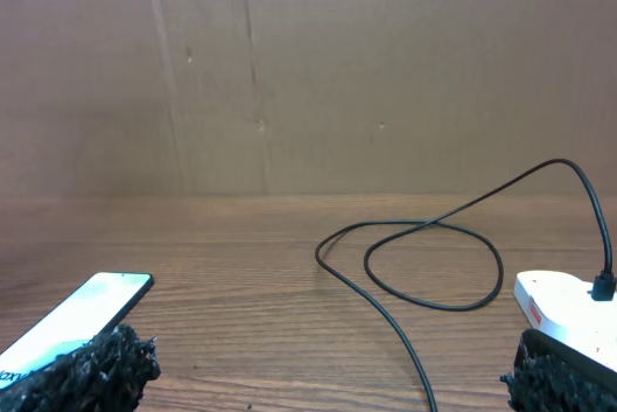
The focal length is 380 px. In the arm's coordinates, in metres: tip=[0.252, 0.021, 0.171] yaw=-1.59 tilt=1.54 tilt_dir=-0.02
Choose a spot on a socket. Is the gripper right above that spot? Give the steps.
Socket: pixel (575, 309)
Where the gripper would land: below the picture
Offset right in the picture ≈ 0.178 m
Offset up in the picture ≈ 0.153 m
Picture right, in the arm's axes = (cos(yaw), sin(yaw)) = (cos(-1.59), sin(-1.59)) = (-0.019, -1.000)
Picture up, in the arm's axes = (-sin(yaw), cos(yaw)) = (1.000, -0.019)
Move = offset right × picture right + offset up × picture up = 0.178 × (-0.019, -1.000) + 0.153 × (1.000, -0.019) = (0.150, -0.181) m
New position = tip + move = (0.252, 0.021) + (0.150, -0.181) = (0.402, -0.160) m
Length of the move = √(0.150² + (-0.181)²) = 0.235 m
Lined up (within 0.02 m)? 0.235 ≥ 0.02, so no
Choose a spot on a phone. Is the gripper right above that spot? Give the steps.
Phone: pixel (63, 328)
Where the gripper would land: below the picture
Offset right in the picture ≈ -0.268 m
Offset up in the picture ≈ 0.199 m
Picture right, in the arm's axes = (cos(yaw), sin(yaw)) = (cos(-1.59), sin(-1.59)) = (-0.019, -1.000)
Picture up, in the arm's axes = (-sin(yaw), cos(yaw)) = (1.000, -0.019)
Move = offset right × picture right + offset up × picture up = -0.268 × (-0.019, -1.000) + 0.199 × (1.000, -0.019) = (0.204, 0.264) m
New position = tip + move = (0.252, 0.021) + (0.204, 0.264) = (0.456, 0.285) m
Length of the move = √(0.204² + 0.264²) = 0.334 m
Lined up (within 0.02 m)? 0.334 ≥ 0.02, so no
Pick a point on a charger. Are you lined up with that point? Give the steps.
Charger: pixel (604, 234)
Where the gripper would land: below the picture
Offset right in the picture ≈ 0.204 m
Offset up in the picture ≈ 0.182 m
Picture right, in the arm's axes = (cos(yaw), sin(yaw)) = (cos(-1.59), sin(-1.59)) = (-0.019, -1.000)
Picture up, in the arm's axes = (-sin(yaw), cos(yaw)) = (1.000, -0.019)
Move = offset right × picture right + offset up × picture up = 0.204 × (-0.019, -1.000) + 0.182 × (1.000, -0.019) = (0.178, -0.207) m
New position = tip + move = (0.252, 0.021) + (0.178, -0.207) = (0.430, -0.186) m
Length of the move = √(0.178² + (-0.207)²) = 0.273 m
Lined up (within 0.02 m)? 0.273 ≥ 0.02, so no
